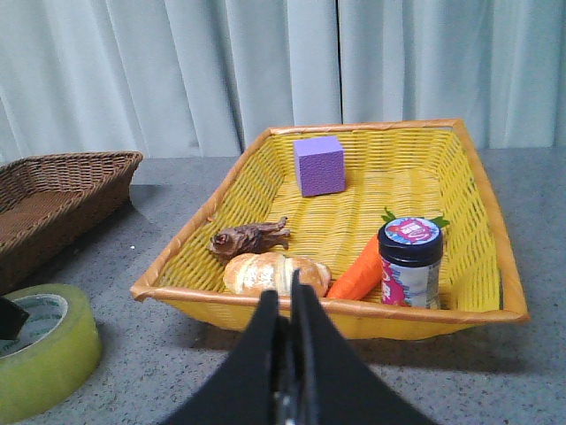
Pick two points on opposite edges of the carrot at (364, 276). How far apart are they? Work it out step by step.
Physical span ≈ 2.8 cm
Opposite edges: (351, 265), (375, 285)
Span in the image = √((375 - 351)² + (285 - 265)²) = 31 px
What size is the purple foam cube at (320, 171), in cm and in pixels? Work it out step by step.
Physical span ≈ 7.8 cm
Opposite edges: (317, 138), (322, 193)
Span in the image = √((322 - 317)² + (193 - 138)²) = 55 px
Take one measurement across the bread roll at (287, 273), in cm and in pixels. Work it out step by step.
Physical span ≈ 9.4 cm
Opposite edges: (225, 273), (330, 274)
Span in the image = √((330 - 225)² + (274 - 273)²) = 105 px
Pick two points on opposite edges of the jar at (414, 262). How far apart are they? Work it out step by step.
Physical span ≈ 4.2 cm
Opposite edges: (382, 262), (439, 262)
Span in the image = 439 - 382 = 57 px
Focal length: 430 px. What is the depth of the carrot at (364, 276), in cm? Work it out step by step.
Distance from the camera = focal length × physical span / span in the image = 430 × 2.8 / 31 = 38.8 cm
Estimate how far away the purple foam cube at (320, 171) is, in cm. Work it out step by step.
Distance from the camera = focal length × physical span / span in the image = 430 × 7.8 / 55 = 61.0 cm
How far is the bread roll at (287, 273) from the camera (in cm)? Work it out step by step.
Distance from the camera = focal length × physical span / span in the image = 430 × 9.4 / 105 = 38.5 cm
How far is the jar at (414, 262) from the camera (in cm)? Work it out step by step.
Distance from the camera = focal length × physical span / span in the image = 430 × 4.2 / 57 = 31.7 cm
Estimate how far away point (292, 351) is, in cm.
9.9
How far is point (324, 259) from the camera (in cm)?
46.4
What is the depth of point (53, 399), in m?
0.339
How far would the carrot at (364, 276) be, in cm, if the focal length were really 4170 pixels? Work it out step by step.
Distance from the camera = focal length × physical span / span in the image = 4170 × 2.8 / 31 = 376.6 cm
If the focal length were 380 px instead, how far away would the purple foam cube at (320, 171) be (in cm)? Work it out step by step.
Distance from the camera = focal length × physical span / span in the image = 380 × 7.8 / 55 = 53.9 cm
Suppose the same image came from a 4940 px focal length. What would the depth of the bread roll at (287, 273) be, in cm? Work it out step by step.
Distance from the camera = focal length × physical span / span in the image = 4940 × 9.4 / 105 = 442.2 cm
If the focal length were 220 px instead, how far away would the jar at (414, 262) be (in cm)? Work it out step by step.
Distance from the camera = focal length × physical span / span in the image = 220 × 4.2 / 57 = 16.2 cm
